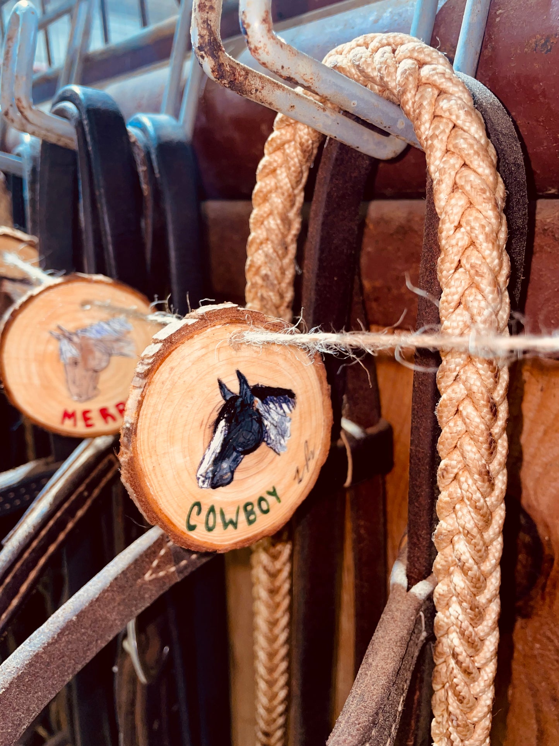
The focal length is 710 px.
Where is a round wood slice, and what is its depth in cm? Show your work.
Location: (222, 431)
Opposite edges: (204, 550), (240, 308)
Span in pixels = √((240 - 204)² + (550 - 308)²) = 245 px
Real span ≈ 8.3 cm
Distance from the camera = focal length · real span / span in pixels = 710 · 8.3 / 245 = 24.1 cm
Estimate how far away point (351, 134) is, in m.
0.264
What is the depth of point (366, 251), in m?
0.337
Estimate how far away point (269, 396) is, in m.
0.248
